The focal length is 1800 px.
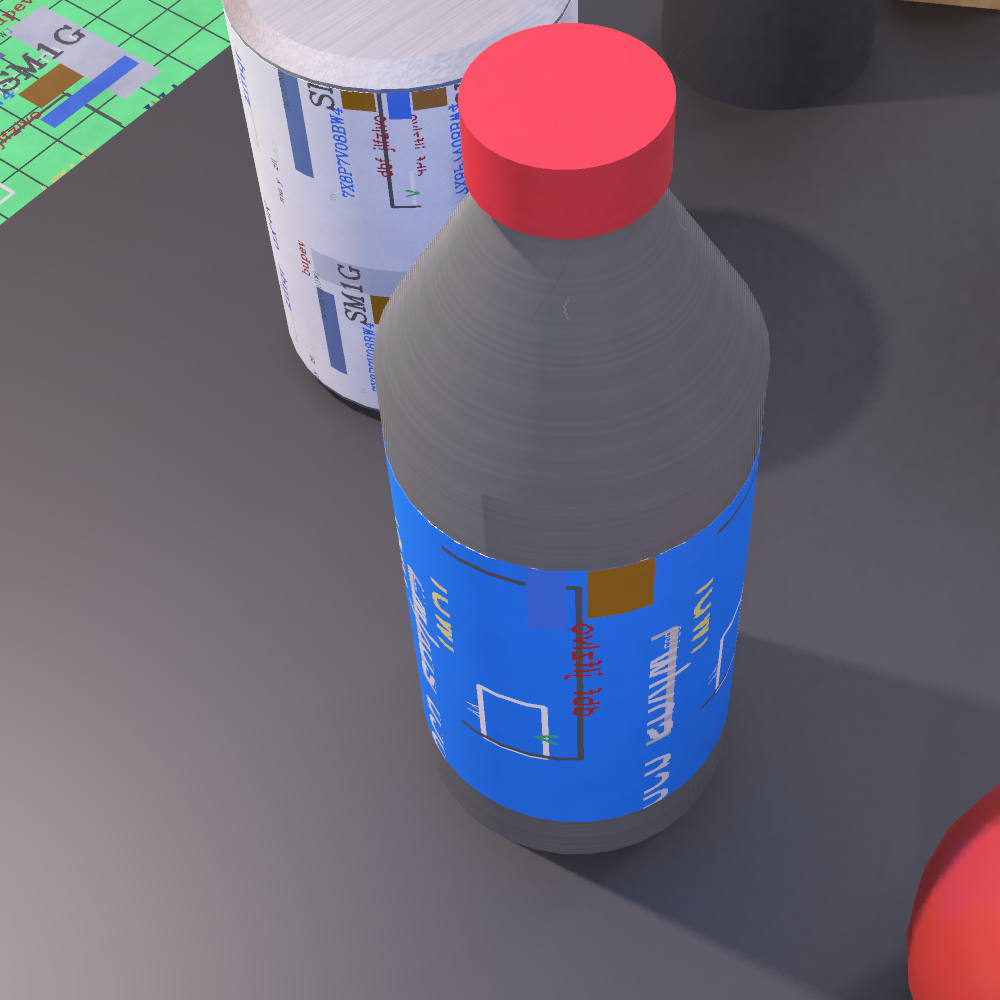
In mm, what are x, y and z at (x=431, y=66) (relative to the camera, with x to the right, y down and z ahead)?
(-13, -84, 350)

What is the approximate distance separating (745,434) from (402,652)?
140mm

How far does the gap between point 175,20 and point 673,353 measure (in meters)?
1.396

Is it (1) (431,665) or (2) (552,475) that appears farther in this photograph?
(1) (431,665)

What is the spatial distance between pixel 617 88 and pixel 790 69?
0.254 metres

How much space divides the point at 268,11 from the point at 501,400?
13.4 cm

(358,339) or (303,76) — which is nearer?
(303,76)

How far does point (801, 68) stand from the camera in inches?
19.16

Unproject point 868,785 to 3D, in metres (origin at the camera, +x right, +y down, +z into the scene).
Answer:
(0.077, 0.060, 0.375)

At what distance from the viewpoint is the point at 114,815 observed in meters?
0.378

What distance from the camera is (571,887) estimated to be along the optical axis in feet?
1.195

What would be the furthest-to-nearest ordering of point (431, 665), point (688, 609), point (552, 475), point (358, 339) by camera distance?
1. point (358, 339)
2. point (431, 665)
3. point (688, 609)
4. point (552, 475)

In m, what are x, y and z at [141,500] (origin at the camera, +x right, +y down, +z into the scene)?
(-0.085, 0.000, 0.427)

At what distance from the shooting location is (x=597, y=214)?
0.246 meters

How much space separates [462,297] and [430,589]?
0.065 metres

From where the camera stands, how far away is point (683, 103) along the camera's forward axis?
501 mm

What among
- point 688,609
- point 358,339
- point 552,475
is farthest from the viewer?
point 358,339

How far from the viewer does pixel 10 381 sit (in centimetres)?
45.1

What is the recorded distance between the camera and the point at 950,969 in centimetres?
30.1

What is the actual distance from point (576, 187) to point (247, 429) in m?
0.211

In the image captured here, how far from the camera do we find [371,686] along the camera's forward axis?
1.293ft

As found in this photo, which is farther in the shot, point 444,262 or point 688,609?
point 688,609

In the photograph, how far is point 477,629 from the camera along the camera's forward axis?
1.010ft
